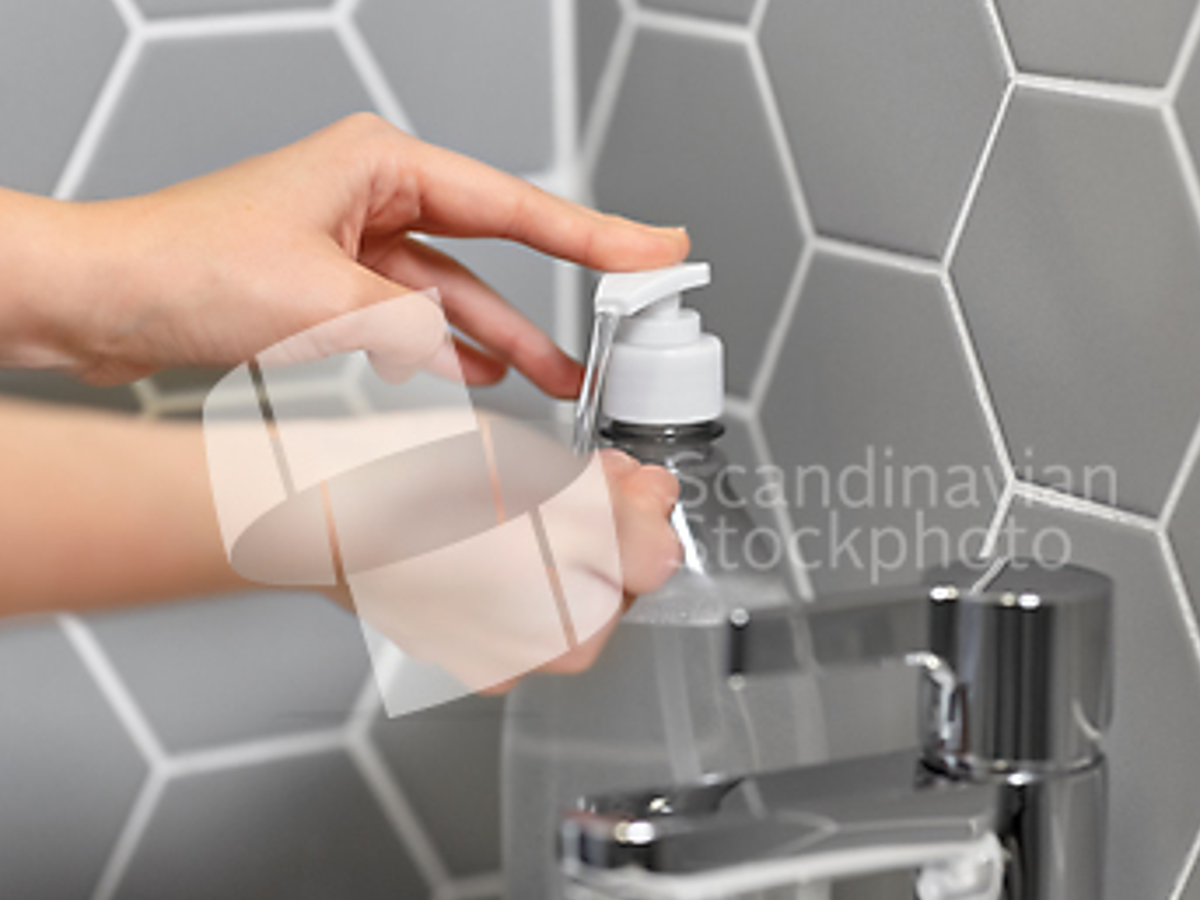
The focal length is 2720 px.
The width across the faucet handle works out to 53 millimeters.
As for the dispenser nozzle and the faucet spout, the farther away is the dispenser nozzle.
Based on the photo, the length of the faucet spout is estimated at 109 millimeters.
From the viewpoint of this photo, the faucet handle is 698 millimeters away.
